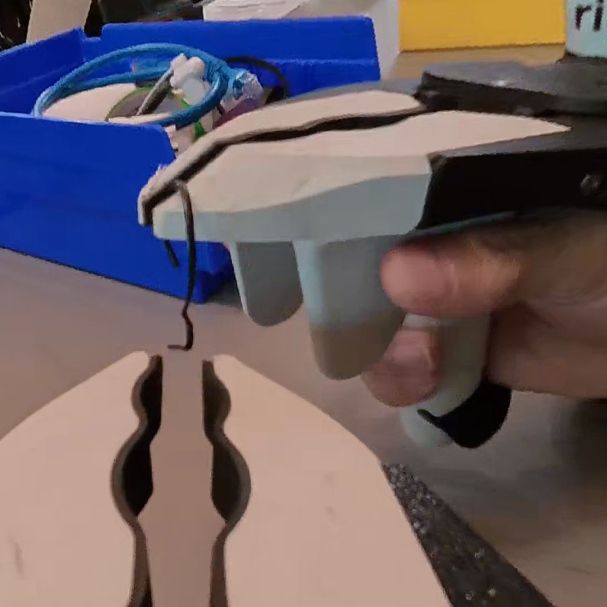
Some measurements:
Q: Could you estimate how far the blue bin at pixel (56, 175) is from the camera? A rough figure will do.
A: ~351 mm
Q: From this vantage point, how far off is point (435, 349)? A rough figure will do.
A: ~188 mm
Q: What distance is point (296, 245) from the camera at? A rough figure will do.
A: ~143 mm
Q: I want to know how far point (284, 158) is from the camera. A rough figure will do.
A: ~133 mm
Q: Tell me how far into the scene point (412, 136) sits, measured from the camera. A rough figure will do.
A: ~149 mm
